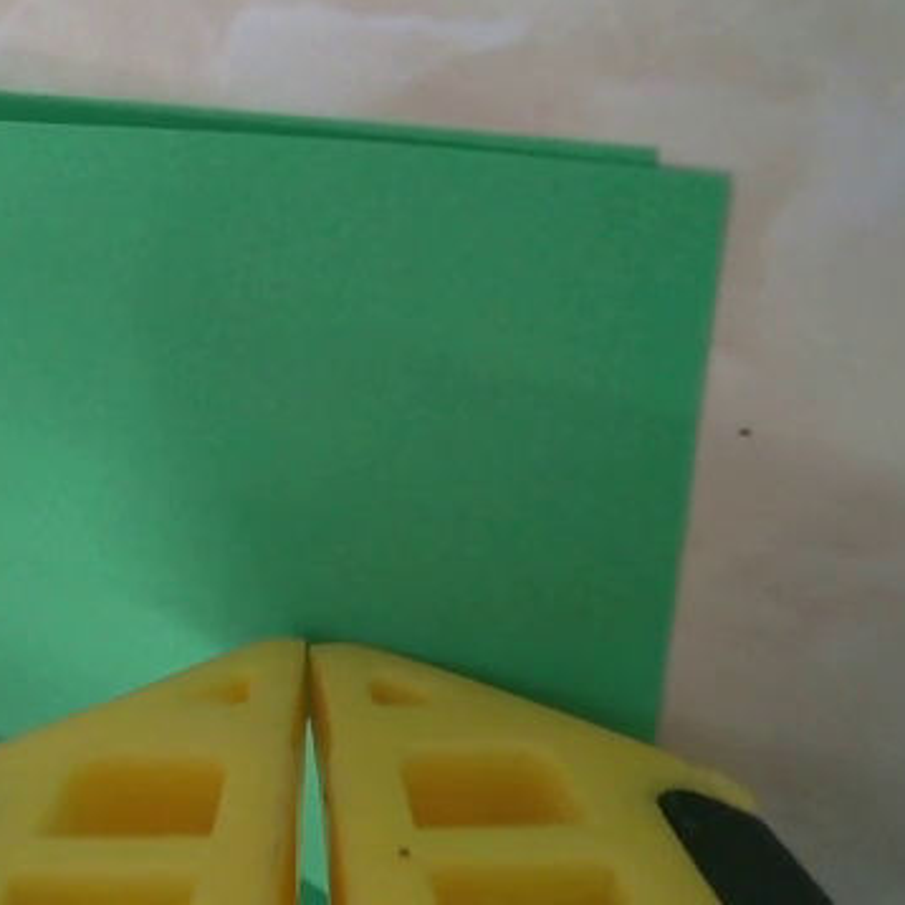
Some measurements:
> gap between jaw tips and the green paper at pixel (155, 388) (cm)? No need to be exact. Write numbers in words.
Three centimetres
